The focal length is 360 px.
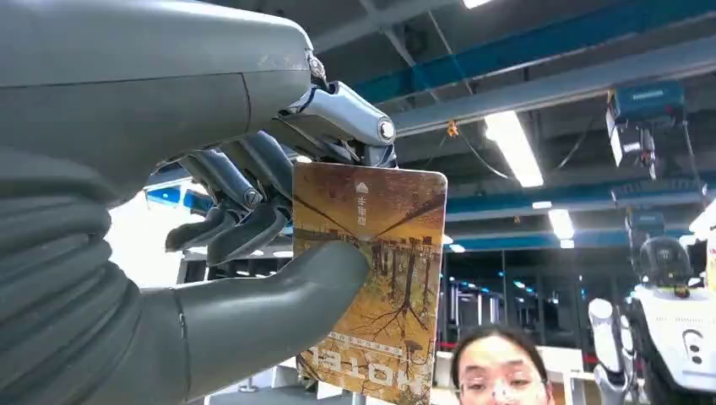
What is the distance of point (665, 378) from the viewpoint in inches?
55.73

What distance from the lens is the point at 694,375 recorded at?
1.372 meters

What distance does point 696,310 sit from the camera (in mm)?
1414

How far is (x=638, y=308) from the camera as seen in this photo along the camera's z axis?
1519 millimetres

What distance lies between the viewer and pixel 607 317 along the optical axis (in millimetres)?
1578

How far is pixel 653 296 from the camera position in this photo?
4.935ft
